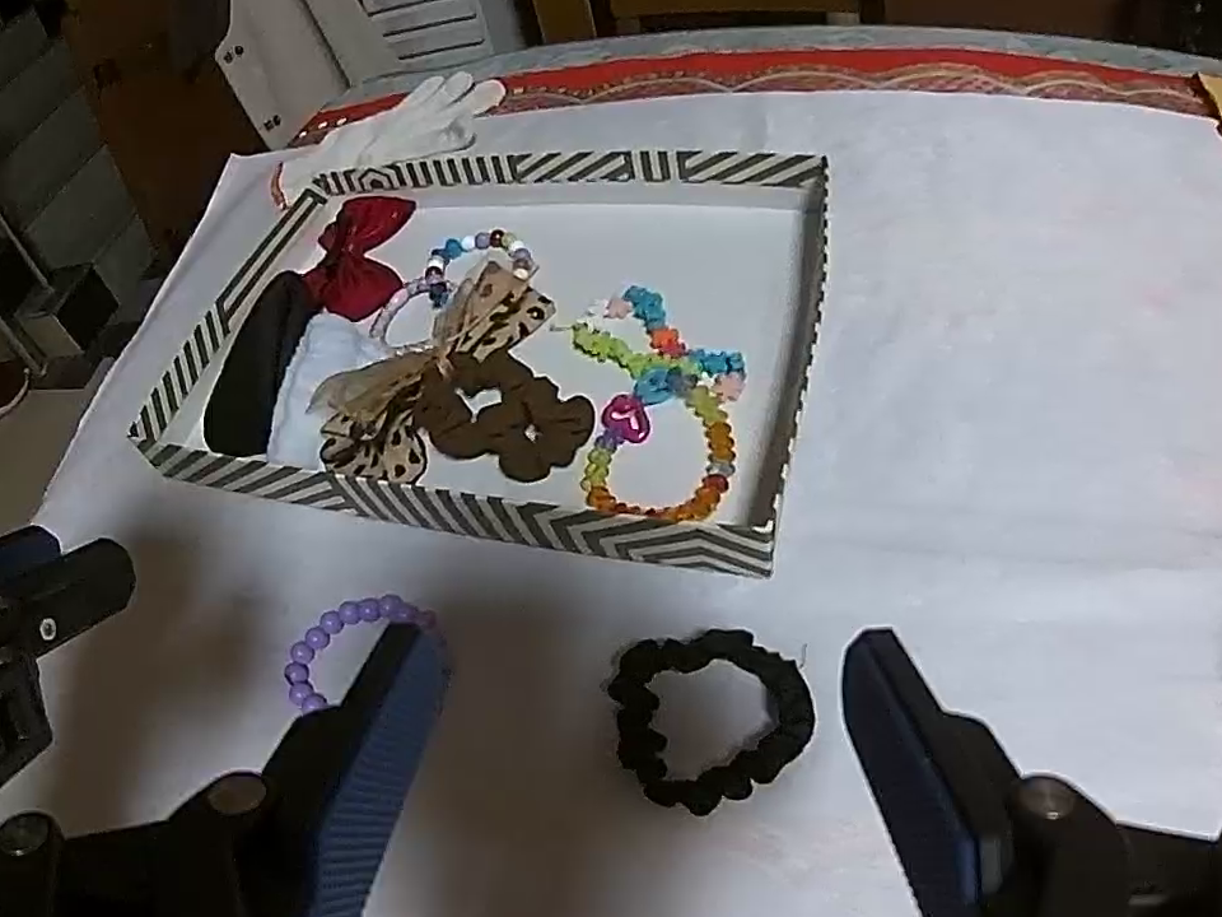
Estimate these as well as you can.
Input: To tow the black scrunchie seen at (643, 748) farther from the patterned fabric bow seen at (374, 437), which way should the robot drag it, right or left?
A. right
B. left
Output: A
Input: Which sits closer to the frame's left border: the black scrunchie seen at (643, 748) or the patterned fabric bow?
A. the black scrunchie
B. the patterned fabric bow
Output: B
